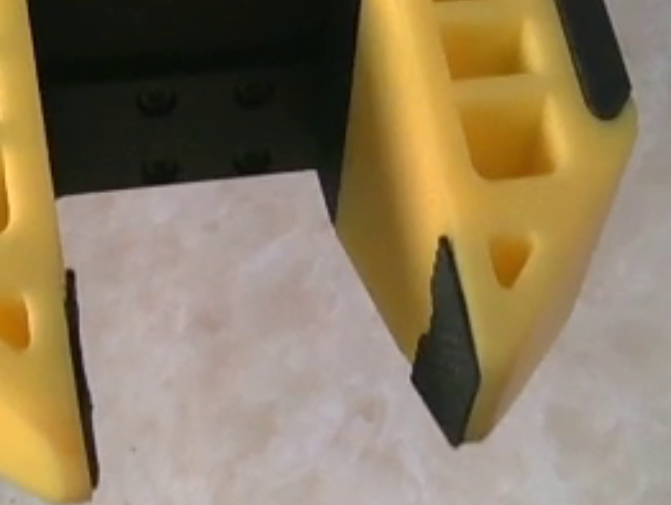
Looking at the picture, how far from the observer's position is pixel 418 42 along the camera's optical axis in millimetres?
115

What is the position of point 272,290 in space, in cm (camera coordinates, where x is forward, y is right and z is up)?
(52.1, -3.3, -1.9)

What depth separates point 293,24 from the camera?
0.517 ft

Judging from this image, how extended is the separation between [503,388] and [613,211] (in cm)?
37.0

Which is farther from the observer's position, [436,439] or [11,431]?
[436,439]

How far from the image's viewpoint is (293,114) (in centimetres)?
16.7

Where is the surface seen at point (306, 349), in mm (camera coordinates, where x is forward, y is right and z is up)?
(486, -15, -46)

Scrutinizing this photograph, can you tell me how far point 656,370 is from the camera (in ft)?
1.319

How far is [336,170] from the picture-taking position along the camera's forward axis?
0.158 metres

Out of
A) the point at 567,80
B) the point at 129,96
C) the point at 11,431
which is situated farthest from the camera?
the point at 129,96

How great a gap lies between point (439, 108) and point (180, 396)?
411 millimetres

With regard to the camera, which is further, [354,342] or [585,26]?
[354,342]

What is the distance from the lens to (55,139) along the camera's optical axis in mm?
160

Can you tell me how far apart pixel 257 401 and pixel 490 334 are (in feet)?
1.265

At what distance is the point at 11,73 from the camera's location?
4.12 inches

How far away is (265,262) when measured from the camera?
535 mm

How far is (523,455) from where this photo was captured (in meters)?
0.404

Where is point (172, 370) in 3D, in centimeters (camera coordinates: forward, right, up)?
(51.6, -8.4, -6.0)

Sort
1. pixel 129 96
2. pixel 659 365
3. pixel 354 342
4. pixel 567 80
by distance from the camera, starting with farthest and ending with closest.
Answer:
pixel 354 342
pixel 659 365
pixel 129 96
pixel 567 80

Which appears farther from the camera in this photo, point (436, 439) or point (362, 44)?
point (436, 439)

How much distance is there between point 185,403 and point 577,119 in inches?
16.04

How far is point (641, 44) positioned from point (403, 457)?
0.243 metres

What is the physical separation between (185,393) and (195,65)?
14.22 inches
